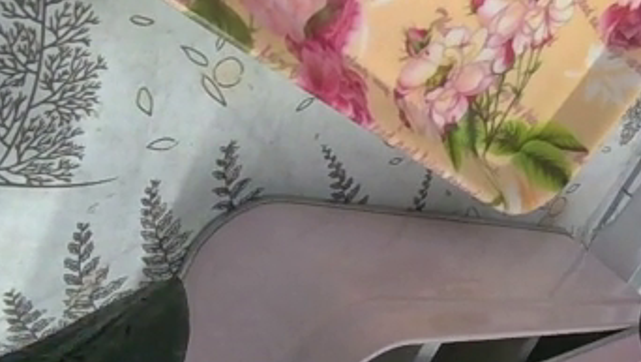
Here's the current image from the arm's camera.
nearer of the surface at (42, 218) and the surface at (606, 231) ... the surface at (42, 218)
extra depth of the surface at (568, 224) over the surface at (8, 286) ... 12.8 cm
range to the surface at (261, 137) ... 19.9 cm
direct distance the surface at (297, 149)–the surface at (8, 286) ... 7.3 cm
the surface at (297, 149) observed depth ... 20.7 cm
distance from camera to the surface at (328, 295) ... 18.9 cm
